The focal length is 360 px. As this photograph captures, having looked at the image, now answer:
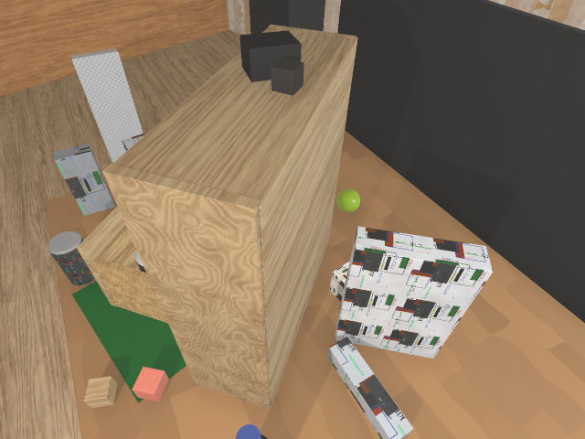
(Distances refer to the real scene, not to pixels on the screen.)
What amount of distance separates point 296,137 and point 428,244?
0.996ft

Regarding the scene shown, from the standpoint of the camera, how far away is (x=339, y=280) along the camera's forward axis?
0.79m

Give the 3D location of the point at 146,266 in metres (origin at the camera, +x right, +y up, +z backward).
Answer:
(-0.176, -0.057, -0.439)

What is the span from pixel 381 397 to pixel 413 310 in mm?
167

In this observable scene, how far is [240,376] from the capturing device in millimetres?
594

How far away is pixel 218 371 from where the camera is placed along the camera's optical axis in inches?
24.16

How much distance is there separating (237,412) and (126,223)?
0.45 meters

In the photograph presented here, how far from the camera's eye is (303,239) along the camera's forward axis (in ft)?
1.86

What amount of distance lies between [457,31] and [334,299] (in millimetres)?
677

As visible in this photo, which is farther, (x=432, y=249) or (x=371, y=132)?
(x=371, y=132)

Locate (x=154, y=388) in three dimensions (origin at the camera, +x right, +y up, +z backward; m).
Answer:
(-0.245, -0.300, -0.647)

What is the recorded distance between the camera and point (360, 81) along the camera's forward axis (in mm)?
1186

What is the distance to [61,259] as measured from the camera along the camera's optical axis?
76.9 cm

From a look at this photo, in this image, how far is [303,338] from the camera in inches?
30.20

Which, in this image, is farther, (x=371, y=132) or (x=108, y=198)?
(x=371, y=132)

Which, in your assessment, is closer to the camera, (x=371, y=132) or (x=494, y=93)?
(x=494, y=93)

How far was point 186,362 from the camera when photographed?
632 mm
